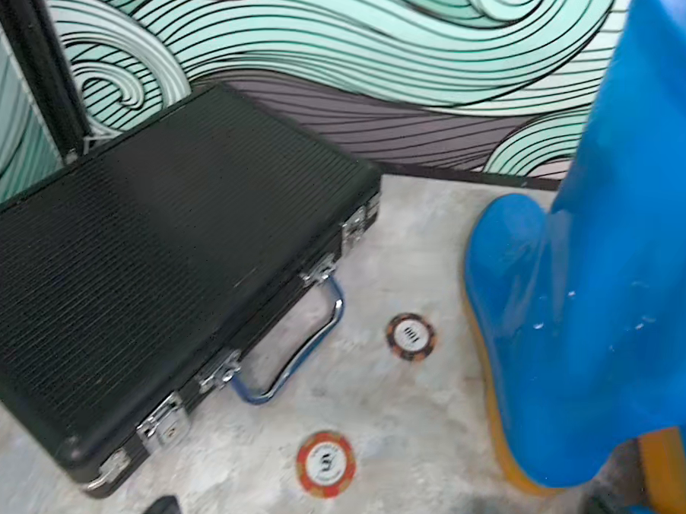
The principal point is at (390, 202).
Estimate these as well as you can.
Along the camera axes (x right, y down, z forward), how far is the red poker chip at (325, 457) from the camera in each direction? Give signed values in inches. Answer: (-1.6, 5.9, 13.6)
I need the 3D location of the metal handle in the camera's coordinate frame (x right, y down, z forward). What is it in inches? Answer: (-2.1, 3.4, 15.5)
